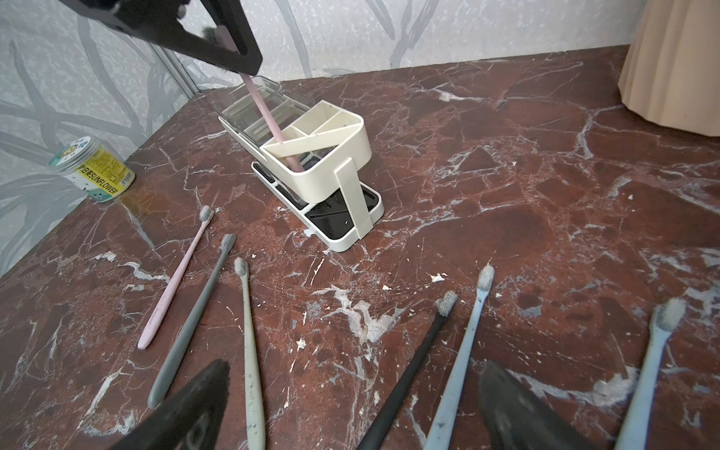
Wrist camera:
Prompt: What's the camera depth reading for pixel (429, 173)? Answer in centimetres. Leave out the unit.
Response: 32.1

Prompt: How much distance separates the camera from the pink toothbrush near (269, 116)? Answer in centimetres. Leave out the unit.
Response: 22.2

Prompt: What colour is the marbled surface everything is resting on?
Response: Reddish brown with pale veins

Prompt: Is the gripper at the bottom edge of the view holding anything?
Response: No, there is nothing held between the two dark, blurry fingers at the bottom edge.

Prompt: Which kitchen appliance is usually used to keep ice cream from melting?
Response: A freezer

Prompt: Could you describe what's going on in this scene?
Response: Several toothbrushes in different colours are spread out on a reddish-brown marbled surface. A dark gripper reaching in from the upper left holds a pink toothbrush in a cream-coloured holder. A small can with a yellow label and a beige ridged container sit near the edges.

Prompt: Give the 3D distance separating pixel (452, 188) and the toothbrush holder near (350, 144). Answer in centimetres. Leave out the unit.
Response: 14.9

Prompt: What's the distance to pixel (316, 422) from the camera position? Answer in centimetres. Leave out the unit.
Response: 20.4

